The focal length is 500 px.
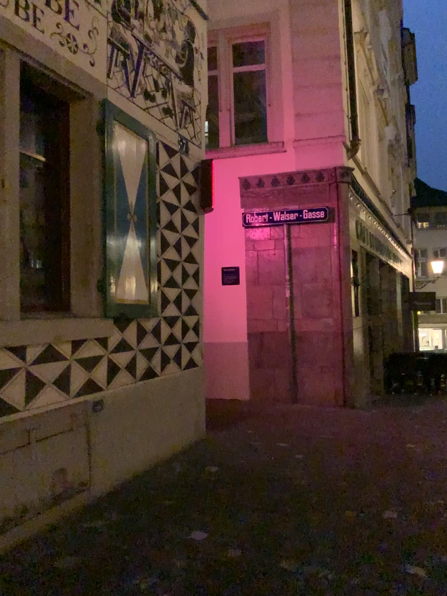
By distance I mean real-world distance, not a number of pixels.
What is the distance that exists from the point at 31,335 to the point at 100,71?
2.03 metres

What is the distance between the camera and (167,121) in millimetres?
4613

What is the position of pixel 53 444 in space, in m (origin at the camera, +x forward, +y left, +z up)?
(3.19, 1.08, -0.93)

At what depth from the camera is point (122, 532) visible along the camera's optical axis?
2977mm

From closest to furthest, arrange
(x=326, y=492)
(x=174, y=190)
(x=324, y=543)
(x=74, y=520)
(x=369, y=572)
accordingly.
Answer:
(x=369, y=572), (x=324, y=543), (x=74, y=520), (x=326, y=492), (x=174, y=190)

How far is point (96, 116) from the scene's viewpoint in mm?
3679

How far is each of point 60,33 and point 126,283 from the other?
1767 mm

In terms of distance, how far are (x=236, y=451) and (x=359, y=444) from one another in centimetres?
120

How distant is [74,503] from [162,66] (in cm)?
372

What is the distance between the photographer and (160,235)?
14.5ft

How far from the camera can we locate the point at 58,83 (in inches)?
134

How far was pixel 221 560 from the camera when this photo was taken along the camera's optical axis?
264 cm

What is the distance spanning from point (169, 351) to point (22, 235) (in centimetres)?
194

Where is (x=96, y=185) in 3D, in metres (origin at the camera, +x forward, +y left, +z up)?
(3.66, 0.93, 0.82)

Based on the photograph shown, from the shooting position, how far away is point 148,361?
14.0ft

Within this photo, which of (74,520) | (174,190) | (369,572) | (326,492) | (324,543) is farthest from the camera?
(174,190)

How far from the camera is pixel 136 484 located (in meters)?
3.76

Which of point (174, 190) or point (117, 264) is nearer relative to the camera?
point (117, 264)

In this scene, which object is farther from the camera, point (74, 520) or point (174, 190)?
point (174, 190)

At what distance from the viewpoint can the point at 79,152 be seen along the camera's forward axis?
3.65 metres

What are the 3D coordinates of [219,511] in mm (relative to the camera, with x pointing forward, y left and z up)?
(3287, 26, -1384)

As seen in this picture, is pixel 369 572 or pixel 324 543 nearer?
pixel 369 572

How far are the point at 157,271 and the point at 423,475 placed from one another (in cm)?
272
